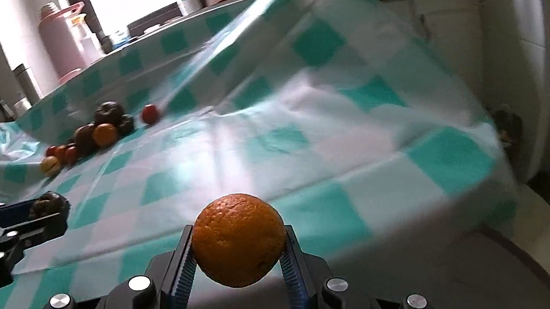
In terms of distance from the viewer, the orange @ (239,233) is, compared with the white bottle, closer.
The vertical direction in the picture that takes the white bottle to the orange @ (239,233) is down.
